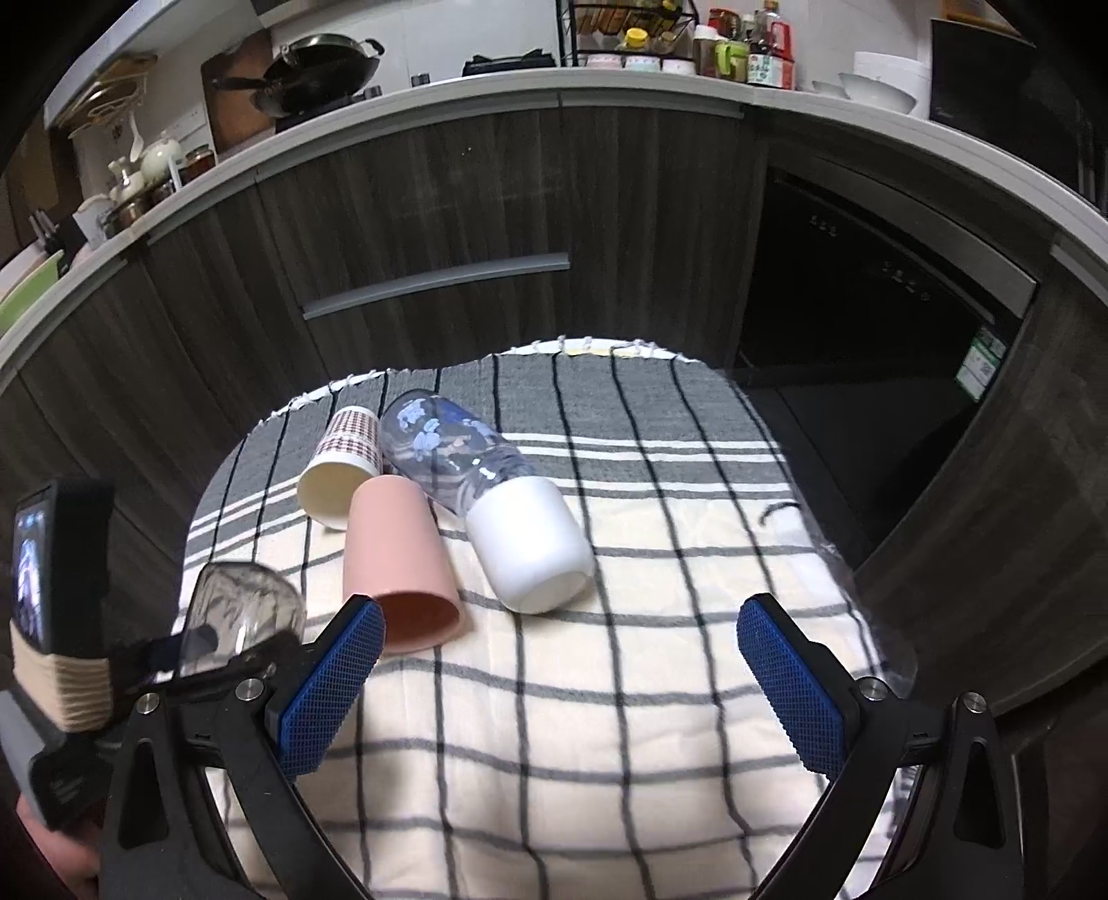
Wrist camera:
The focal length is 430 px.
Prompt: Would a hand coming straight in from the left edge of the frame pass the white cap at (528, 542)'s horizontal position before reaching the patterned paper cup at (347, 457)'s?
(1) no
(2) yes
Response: 1

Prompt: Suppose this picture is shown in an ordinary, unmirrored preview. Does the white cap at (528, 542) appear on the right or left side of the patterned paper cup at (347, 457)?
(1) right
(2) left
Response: 1

